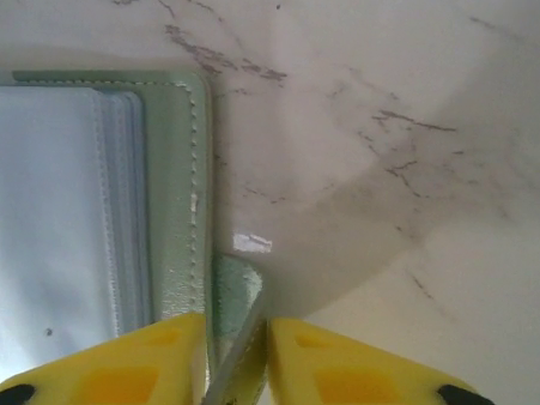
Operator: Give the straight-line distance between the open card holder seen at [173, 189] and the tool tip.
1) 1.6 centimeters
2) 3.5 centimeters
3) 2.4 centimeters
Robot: 2
